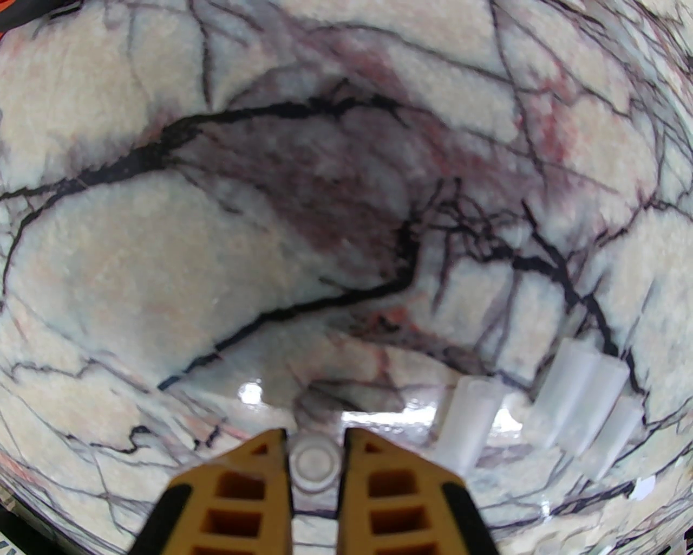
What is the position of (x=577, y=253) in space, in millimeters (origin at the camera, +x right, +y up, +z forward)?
(79, 4, 87)

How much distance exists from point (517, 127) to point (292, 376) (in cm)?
9.6

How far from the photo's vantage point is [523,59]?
0.251 ft

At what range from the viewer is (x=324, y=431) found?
0.105 meters

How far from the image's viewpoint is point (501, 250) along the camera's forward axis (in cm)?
8.9

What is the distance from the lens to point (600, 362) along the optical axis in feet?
0.302

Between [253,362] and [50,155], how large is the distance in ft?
0.329

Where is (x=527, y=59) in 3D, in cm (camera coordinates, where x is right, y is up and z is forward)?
(6.1, 6.0, 7.6)

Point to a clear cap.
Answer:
[315,465]

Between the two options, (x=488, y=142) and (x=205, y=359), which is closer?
(x=488, y=142)

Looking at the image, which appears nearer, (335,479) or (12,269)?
(335,479)

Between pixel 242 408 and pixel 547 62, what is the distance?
0.143m

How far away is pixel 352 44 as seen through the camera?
0.267ft

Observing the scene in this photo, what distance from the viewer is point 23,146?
95mm

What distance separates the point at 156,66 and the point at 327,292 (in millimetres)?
83

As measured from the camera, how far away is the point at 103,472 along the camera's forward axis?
0.409 ft

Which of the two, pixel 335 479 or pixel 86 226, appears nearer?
pixel 335 479

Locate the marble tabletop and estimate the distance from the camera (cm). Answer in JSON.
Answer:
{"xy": [162, 260], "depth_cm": 9.8}

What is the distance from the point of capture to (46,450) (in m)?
0.129
